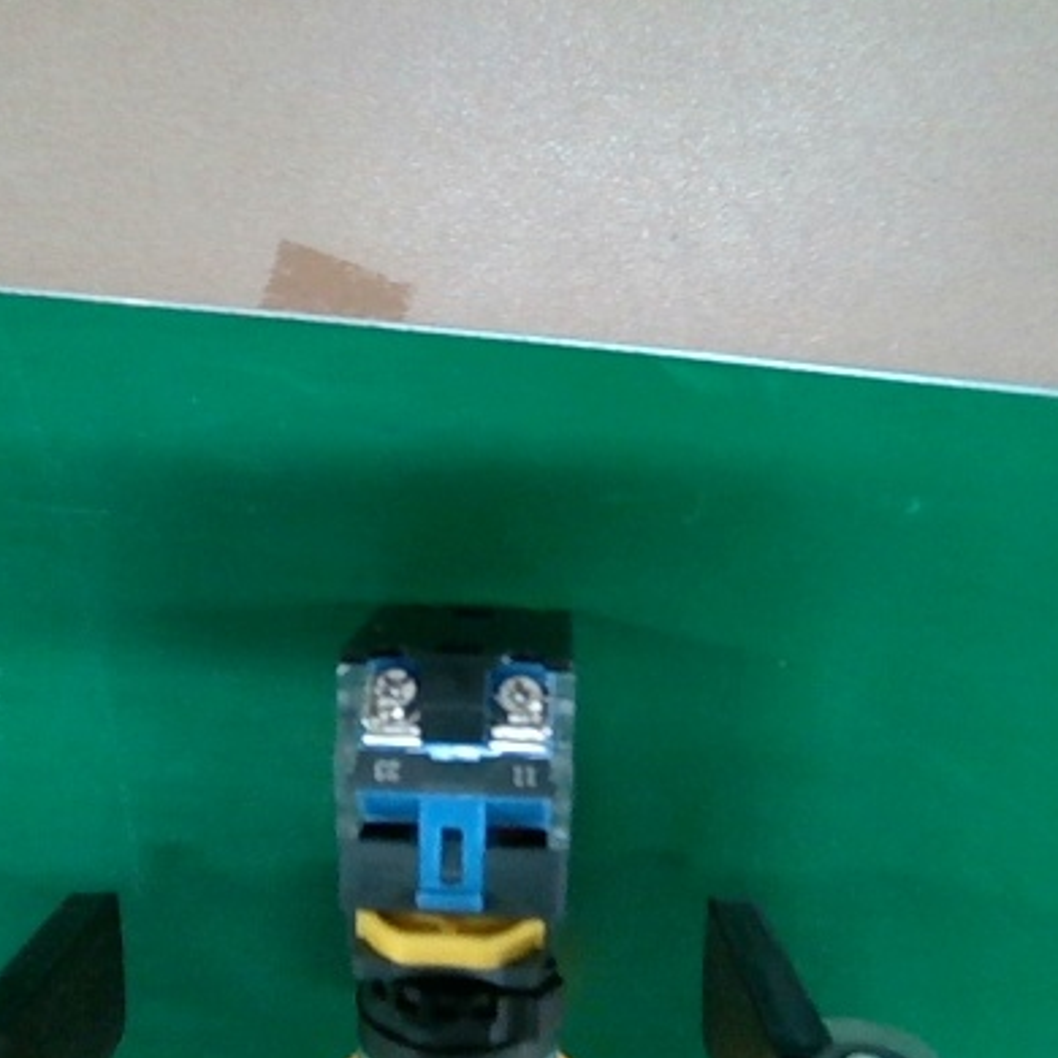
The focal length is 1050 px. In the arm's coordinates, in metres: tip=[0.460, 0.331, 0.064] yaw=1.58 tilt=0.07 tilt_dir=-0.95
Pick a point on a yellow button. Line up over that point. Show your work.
Yellow button: at (451, 937)
Where the gripper would land: (423, 931)
Offset right in the image ≈ 0.007 m
Offset up in the image ≈ 0.015 m
Image right, in the arm's axes = (cos(yaw), sin(yaw)) = (cos(1.58), sin(1.58)) = (-0.009, 1.000)
Image up, in the arm's axes = (-sin(yaw), cos(yaw)) = (-1.000, -0.009)
Move = offset right * image right + offset up * image up = 0.007 * (-0.009, 1.000) + 0.015 * (-1.000, -0.009) = (-0.015, 0.007) m
Goal = tip + move = (0.460, 0.331) + (-0.015, 0.007) = (0.445, 0.338) m
Distance to move = sqrt((-0.015)^2 + 0.007^2) = 0.017 m
Lined up already (within 0.02 m)? 0.017 < 0.02, so yes
